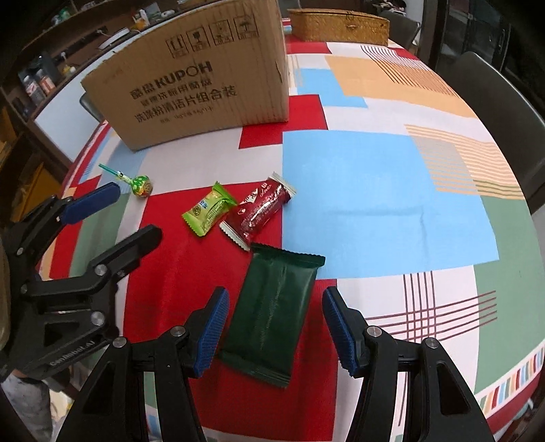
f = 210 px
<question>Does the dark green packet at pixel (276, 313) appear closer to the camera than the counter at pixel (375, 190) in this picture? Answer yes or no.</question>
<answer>yes</answer>
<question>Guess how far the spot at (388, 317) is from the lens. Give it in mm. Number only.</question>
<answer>124</answer>
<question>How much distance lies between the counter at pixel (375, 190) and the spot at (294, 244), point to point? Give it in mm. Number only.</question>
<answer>85</answer>
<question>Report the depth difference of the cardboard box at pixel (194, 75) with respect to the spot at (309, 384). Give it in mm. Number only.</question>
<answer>34</answer>
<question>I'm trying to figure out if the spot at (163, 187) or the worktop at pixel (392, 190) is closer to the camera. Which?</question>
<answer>worktop at pixel (392, 190)</answer>
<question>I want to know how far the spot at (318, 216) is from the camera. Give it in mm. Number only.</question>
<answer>162</answer>
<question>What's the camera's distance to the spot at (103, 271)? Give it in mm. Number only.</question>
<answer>80</answer>
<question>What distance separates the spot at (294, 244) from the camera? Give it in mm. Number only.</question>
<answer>156</answer>
